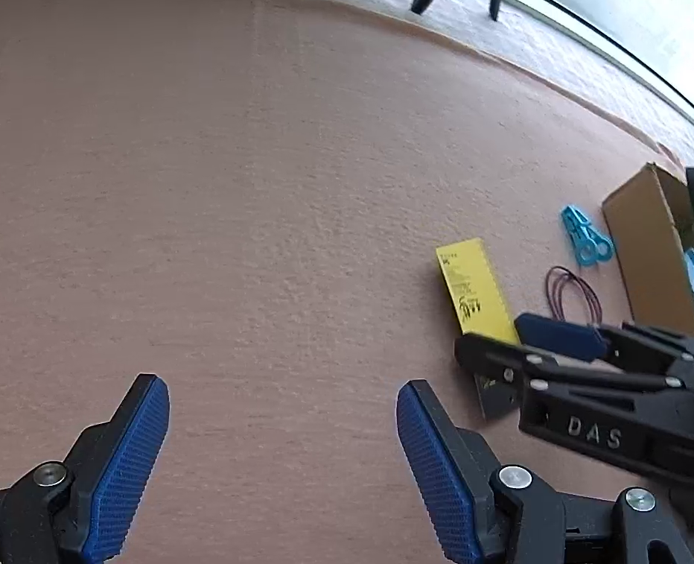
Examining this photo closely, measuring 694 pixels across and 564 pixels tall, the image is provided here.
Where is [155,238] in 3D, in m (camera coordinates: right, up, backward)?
(-0.084, 0.019, -0.188)

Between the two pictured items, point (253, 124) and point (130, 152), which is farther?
point (253, 124)

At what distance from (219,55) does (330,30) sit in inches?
3.82

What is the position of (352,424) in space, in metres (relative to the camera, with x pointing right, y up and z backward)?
(0.003, -0.061, -0.191)

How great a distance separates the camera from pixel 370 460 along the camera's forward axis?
0.615 ft

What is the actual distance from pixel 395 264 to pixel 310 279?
48 mm

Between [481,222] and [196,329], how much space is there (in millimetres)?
183

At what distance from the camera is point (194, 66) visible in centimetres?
23.7

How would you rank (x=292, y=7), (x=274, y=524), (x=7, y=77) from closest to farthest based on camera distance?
(x=274, y=524) → (x=7, y=77) → (x=292, y=7)

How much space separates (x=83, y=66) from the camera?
0.21 m

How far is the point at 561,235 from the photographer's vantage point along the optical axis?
0.31 m

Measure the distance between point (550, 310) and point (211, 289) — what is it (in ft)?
0.67

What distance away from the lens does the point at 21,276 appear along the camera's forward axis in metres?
0.16

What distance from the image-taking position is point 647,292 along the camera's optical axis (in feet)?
0.97

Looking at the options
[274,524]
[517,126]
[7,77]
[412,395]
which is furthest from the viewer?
[517,126]

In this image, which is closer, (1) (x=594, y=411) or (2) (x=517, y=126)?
(1) (x=594, y=411)

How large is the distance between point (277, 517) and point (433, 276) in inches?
5.61

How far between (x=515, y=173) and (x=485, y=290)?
0.13m

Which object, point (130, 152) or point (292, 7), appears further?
point (292, 7)

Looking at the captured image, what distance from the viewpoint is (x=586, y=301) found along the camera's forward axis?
0.953ft

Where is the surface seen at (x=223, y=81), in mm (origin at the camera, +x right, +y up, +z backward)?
(-70, 117, -240)

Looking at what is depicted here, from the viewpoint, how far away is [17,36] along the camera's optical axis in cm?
19.7

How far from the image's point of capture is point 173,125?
215mm
